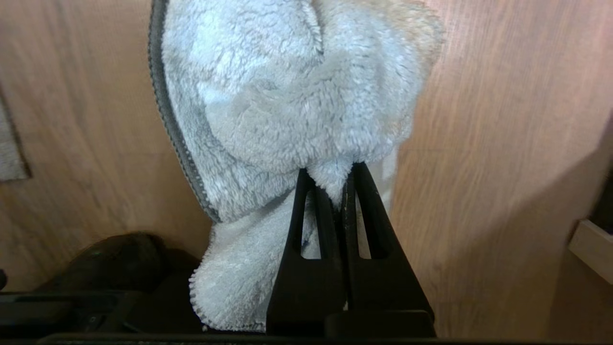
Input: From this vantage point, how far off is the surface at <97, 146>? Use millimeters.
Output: 468mm from the camera.
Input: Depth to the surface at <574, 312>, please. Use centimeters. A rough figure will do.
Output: 58cm.
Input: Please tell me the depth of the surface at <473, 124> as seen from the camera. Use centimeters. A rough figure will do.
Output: The camera is 45cm from the surface at <473, 124>.
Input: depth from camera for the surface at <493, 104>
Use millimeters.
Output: It's about 441mm away.
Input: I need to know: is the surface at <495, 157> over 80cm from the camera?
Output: no
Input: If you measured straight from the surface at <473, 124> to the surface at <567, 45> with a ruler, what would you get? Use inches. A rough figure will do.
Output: The distance is about 6in.
